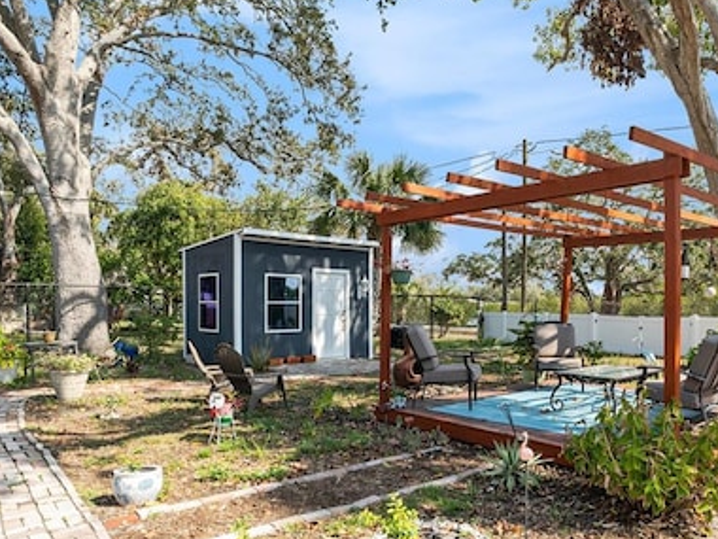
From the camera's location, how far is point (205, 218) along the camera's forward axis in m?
22.8

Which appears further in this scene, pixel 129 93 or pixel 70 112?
pixel 129 93

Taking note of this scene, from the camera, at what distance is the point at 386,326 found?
6.52 meters

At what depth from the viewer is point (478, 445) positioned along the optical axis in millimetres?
5544

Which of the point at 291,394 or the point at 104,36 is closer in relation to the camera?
the point at 291,394

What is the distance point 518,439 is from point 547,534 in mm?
1432

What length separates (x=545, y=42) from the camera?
1336 cm

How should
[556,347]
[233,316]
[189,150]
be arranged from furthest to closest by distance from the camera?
[189,150], [233,316], [556,347]

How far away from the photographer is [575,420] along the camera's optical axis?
5.89 m

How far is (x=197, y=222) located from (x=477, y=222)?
15985 mm

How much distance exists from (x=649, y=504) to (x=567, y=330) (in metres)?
5.90

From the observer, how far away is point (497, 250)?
2660cm

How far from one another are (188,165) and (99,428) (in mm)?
11946

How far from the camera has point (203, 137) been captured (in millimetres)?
17091

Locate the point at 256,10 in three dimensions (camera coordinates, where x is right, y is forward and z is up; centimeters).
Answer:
(-228, 1493, 602)

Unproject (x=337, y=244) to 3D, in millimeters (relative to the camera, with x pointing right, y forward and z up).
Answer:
(-428, 13909, 530)

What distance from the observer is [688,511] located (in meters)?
3.45

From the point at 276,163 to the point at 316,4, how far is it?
160 inches

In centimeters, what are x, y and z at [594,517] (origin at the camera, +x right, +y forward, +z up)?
(154, 356, -163)

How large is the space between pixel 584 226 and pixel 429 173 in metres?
8.34

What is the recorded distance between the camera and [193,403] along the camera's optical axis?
27.7ft

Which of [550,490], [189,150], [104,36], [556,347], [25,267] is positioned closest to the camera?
[550,490]

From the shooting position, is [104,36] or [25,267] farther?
[25,267]
